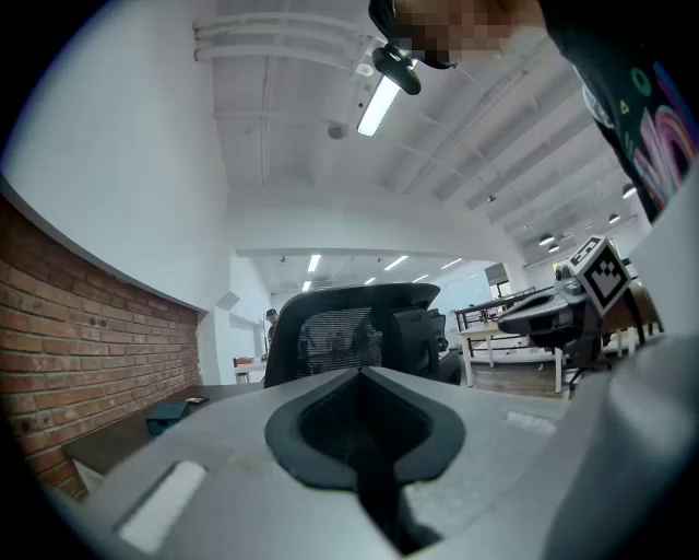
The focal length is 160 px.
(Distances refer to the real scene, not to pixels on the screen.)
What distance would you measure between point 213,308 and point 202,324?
7.28 inches

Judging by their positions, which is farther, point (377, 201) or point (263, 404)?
point (377, 201)

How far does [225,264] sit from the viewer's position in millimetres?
1417

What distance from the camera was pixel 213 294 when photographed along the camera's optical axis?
1306 mm

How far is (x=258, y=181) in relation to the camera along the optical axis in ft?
5.91

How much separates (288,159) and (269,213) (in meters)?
0.79

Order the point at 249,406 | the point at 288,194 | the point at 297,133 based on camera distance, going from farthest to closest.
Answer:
the point at 288,194
the point at 297,133
the point at 249,406

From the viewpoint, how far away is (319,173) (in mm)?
2104

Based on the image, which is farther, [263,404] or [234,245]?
[234,245]

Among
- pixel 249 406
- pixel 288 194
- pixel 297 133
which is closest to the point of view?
pixel 249 406

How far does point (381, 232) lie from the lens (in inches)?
91.72

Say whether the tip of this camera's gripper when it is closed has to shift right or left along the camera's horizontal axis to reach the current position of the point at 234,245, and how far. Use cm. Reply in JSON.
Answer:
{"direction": "left", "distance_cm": 136.2}

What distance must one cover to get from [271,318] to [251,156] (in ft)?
7.27

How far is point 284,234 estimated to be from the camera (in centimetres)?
185.2

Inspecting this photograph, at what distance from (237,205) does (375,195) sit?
2027 millimetres

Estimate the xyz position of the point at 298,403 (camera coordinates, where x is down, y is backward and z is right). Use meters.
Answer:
(0.055, -0.062, -0.025)

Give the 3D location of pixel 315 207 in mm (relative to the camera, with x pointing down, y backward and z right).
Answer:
(-1028, -2082, -524)

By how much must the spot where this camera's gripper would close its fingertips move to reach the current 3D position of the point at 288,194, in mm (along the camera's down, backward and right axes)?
(-1267, -1887, -893)

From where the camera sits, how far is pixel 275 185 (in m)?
1.96

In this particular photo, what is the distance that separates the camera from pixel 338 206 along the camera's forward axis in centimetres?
220.2

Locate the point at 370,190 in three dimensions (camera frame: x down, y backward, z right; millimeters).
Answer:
(-1509, -2475, 282)

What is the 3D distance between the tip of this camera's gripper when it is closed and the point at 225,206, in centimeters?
243.9

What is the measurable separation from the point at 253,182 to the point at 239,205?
1.271 ft

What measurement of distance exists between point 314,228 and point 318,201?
444 millimetres

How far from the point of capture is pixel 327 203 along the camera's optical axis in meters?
2.15

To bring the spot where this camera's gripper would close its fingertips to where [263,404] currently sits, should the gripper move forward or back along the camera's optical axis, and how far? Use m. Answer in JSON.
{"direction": "back", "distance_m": 0.051}
